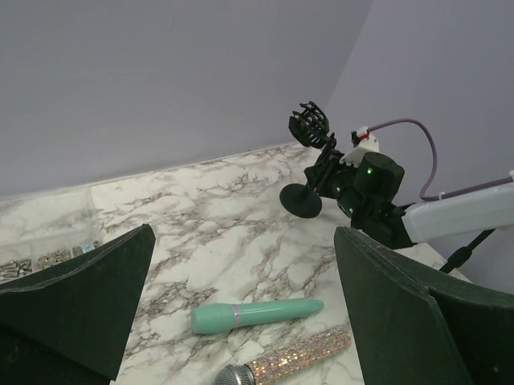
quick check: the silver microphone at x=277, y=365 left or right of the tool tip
Pretty sure it's right.

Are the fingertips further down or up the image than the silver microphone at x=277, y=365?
In the image, the fingertips appear further up.

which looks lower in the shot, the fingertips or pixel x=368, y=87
The fingertips are lower in the shot.

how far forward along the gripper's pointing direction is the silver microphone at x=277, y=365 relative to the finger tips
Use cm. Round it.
Around 2 centimetres to go.

